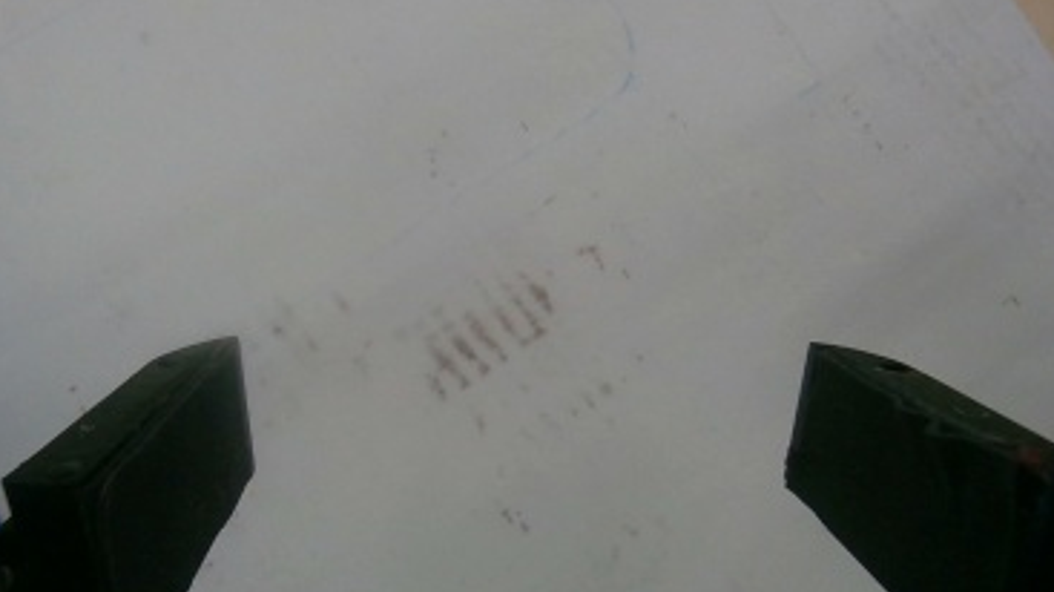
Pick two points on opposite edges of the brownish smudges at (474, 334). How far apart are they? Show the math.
True span ≈ 6.5 cm
Endpoints: (432, 361), (547, 290)
Apparent span = √((547 - 432)² + (361 - 290)²) = 135 px
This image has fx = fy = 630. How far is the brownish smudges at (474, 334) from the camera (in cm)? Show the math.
Depth = focal length × true span / apparent span = 630 × 6.5 / 135 = 30.3 cm
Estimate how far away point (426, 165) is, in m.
0.30
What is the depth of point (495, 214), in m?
0.30
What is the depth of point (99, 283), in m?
0.29
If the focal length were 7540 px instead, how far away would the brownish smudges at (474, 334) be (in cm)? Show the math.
Depth = focal length × true span / apparent span = 7540 × 6.5 / 135 = 363.0 cm
